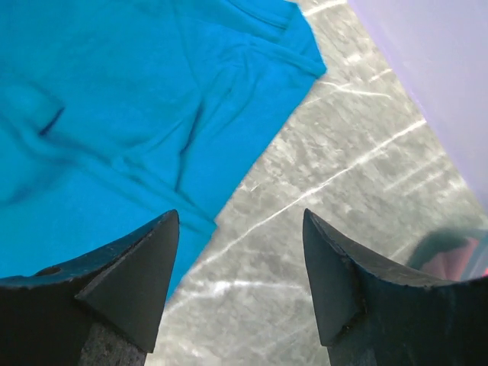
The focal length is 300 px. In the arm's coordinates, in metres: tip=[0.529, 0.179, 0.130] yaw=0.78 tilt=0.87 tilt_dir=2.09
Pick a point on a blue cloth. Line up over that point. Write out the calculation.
Blue cloth: at (141, 106)
Where the gripper would land: (208, 198)
Offset right in the image ≈ -0.051 m
Offset up in the image ≈ 0.072 m
Image right, in the arm's axes = (cos(yaw), sin(yaw)) = (cos(0.78), sin(0.78)) = (0.711, 0.703)
Image up, in the arm's axes = (-sin(yaw), cos(yaw)) = (-0.703, 0.711)
Move = offset right · image right + offset up · image up = -0.051 · (0.711, 0.703) + 0.072 · (-0.703, 0.711) = (-0.087, 0.015) m
Target = tip + move = (0.529, 0.179) + (-0.087, 0.015) = (0.442, 0.194) m
Distance to move = √((-0.087)² + 0.015²) = 0.088 m
Lined up before the move (within 0.02 m)? 0.088 ≥ 0.02, so no
